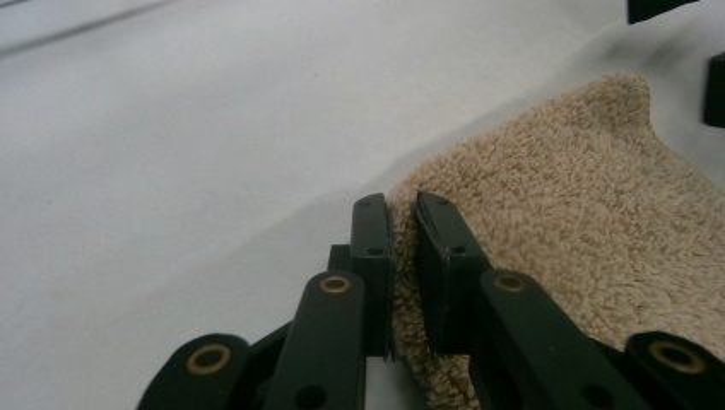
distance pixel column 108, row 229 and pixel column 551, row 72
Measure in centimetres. 18 cm
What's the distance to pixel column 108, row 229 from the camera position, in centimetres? 10 cm
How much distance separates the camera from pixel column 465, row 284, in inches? 3 in
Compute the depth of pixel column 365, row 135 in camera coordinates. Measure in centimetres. 13 cm
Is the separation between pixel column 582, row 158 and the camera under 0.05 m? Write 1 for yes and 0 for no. 0
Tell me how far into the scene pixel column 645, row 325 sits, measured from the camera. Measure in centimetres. 10 cm
